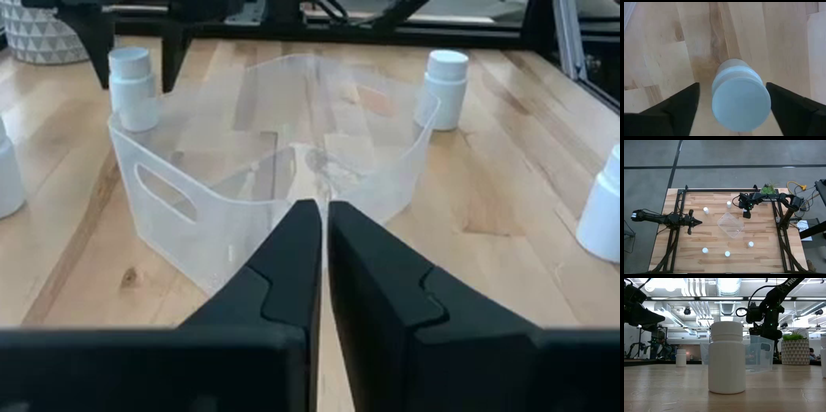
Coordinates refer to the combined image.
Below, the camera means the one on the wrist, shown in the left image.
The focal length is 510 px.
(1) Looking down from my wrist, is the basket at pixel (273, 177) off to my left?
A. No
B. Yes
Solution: B.
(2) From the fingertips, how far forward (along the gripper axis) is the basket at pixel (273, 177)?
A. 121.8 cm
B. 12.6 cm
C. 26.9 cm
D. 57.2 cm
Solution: C.
